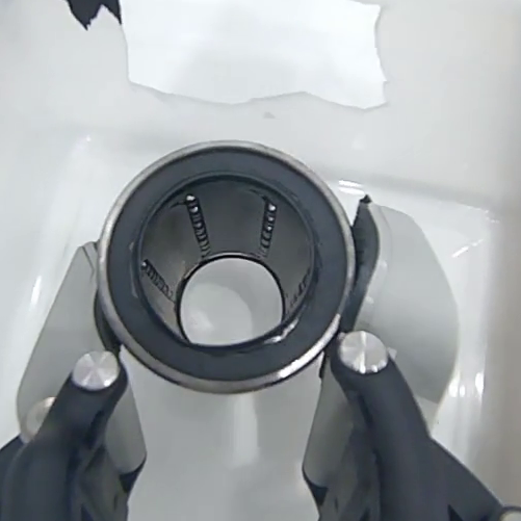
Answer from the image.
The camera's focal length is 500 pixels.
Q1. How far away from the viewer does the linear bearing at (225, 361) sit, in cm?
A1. about 9.9 cm

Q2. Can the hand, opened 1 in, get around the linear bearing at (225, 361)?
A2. no

